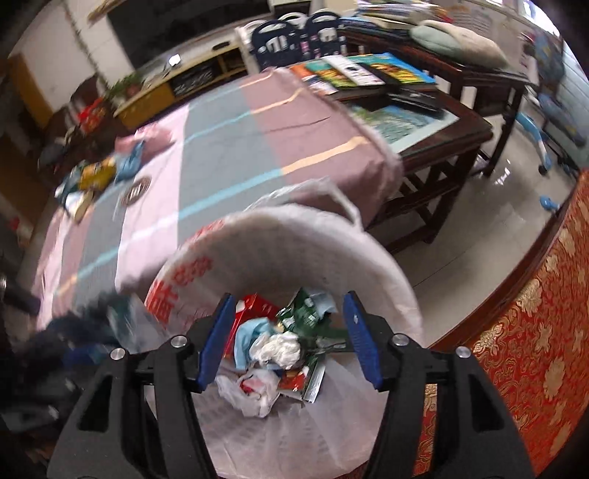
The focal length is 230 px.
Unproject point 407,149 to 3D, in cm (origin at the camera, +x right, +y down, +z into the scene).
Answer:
(16.2, -12.6, 27.1)

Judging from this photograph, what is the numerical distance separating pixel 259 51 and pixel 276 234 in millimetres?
1520

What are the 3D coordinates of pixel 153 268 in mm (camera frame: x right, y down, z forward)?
(-178, 38, 253)

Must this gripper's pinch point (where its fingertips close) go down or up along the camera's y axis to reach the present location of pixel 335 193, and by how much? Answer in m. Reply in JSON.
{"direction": "up", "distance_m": 0.085}

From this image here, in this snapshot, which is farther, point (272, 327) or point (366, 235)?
point (272, 327)

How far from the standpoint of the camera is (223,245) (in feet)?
0.817

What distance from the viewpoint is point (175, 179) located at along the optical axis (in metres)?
0.333

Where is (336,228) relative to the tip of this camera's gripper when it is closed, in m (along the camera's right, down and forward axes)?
(0.041, -0.047, 0.078)

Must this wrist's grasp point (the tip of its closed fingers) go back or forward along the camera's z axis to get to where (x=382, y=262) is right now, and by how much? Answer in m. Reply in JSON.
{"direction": "forward", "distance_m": 0.055}

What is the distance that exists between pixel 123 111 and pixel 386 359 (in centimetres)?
265.2

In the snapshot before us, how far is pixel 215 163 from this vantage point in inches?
12.88

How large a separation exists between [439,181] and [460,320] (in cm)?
41.8

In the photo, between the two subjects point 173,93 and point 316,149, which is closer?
point 316,149

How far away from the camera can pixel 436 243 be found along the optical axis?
2.125 feet

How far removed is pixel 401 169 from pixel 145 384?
322mm

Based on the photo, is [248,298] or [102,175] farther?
[102,175]

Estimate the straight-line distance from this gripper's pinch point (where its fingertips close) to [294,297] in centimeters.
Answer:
19.0

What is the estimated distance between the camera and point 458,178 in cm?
40.2

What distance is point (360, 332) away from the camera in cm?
9.0

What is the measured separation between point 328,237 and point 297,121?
23.0cm

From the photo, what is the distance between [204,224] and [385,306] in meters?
0.222

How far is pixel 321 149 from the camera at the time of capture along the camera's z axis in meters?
0.289

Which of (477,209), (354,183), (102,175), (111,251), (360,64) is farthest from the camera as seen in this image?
(477,209)

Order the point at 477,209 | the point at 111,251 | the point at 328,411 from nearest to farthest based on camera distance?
the point at 328,411 → the point at 111,251 → the point at 477,209

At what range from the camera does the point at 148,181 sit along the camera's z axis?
14.12 inches

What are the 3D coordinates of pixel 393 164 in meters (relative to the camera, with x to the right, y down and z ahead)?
(0.129, -0.094, 0.256)

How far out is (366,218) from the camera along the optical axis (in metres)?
0.298
